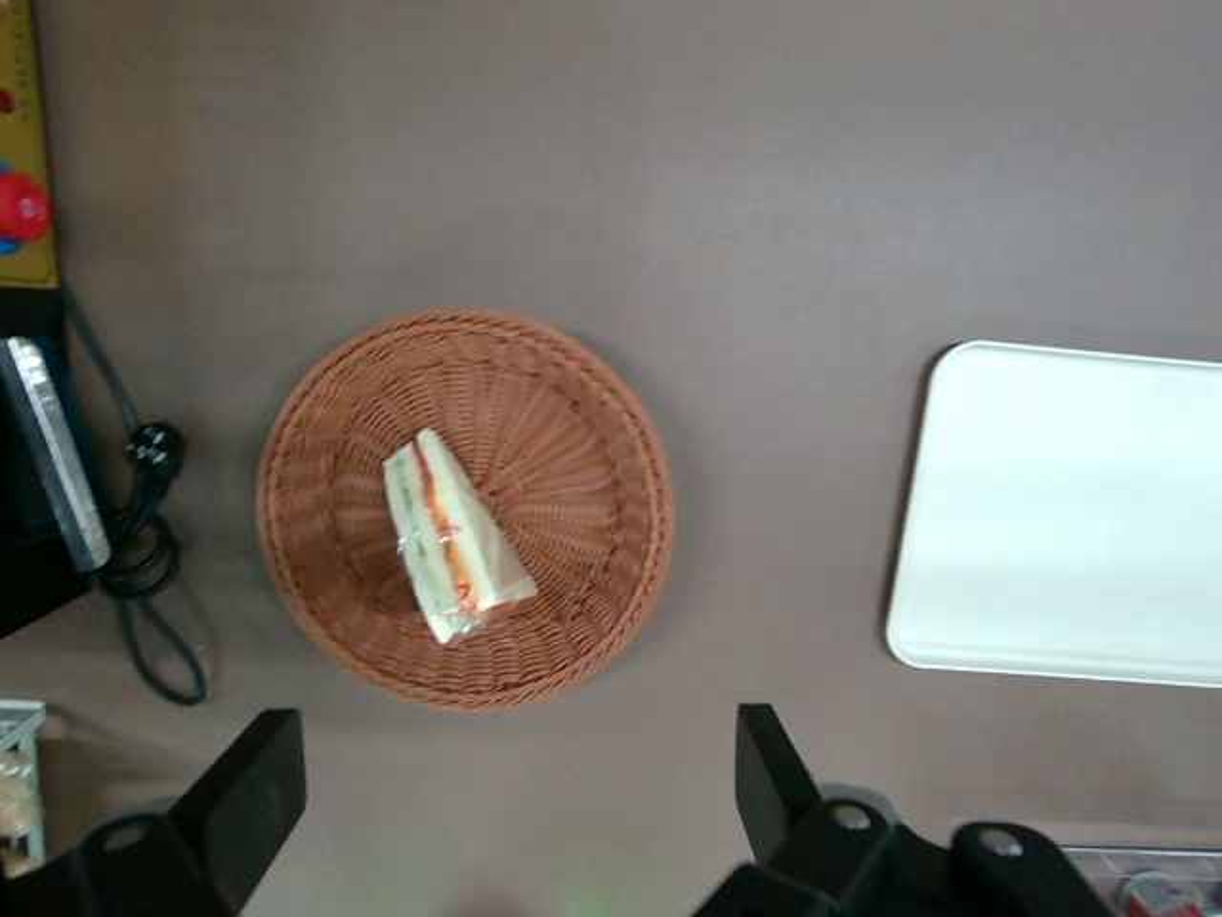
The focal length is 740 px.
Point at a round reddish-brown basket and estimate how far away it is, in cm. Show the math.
Pixel: (558, 447)
Edges: (258, 509), (673, 509)
Span in pixels = 673 - 258 = 415 px
Actual span ~ 28.8 cm
Distance from the camera = focal length * actual span / span in pixels = 740 * 28.8 / 415 = 51.4 cm
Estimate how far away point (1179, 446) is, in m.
0.577
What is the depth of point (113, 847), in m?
0.098
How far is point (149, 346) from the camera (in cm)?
54.3
